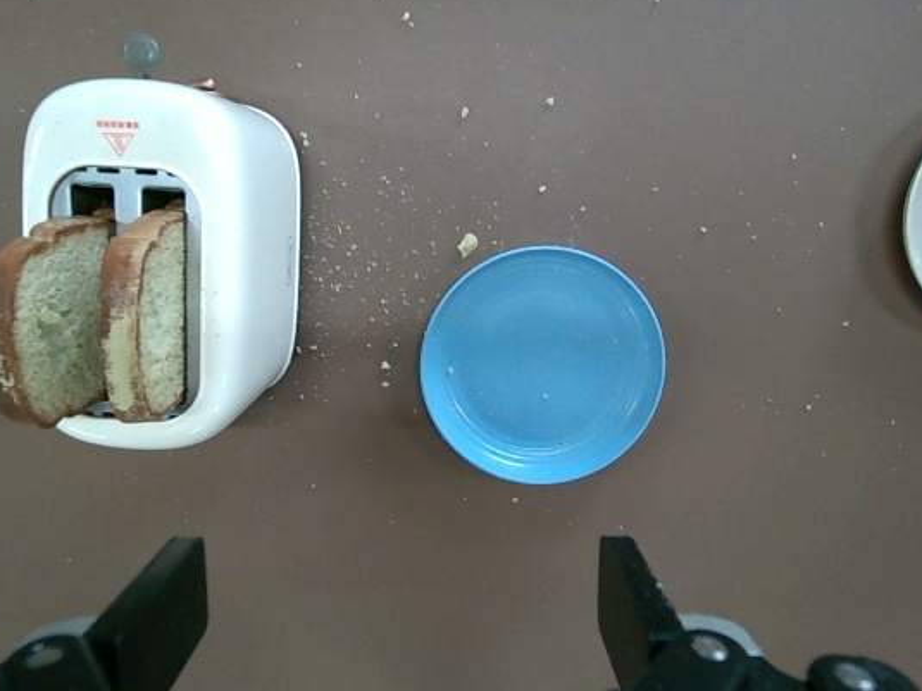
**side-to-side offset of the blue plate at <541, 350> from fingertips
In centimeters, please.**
right by 8.8

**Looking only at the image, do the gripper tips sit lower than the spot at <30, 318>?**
yes

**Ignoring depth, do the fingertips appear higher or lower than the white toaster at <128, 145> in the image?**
lower

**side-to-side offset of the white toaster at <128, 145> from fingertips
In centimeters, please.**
left by 17.0

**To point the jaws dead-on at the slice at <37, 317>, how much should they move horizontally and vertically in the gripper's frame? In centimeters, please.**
left by 19.7; up by 3.7

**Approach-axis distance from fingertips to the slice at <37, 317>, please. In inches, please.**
6.9

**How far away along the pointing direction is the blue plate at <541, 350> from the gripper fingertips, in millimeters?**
390

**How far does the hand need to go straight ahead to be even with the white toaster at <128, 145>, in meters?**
0.223

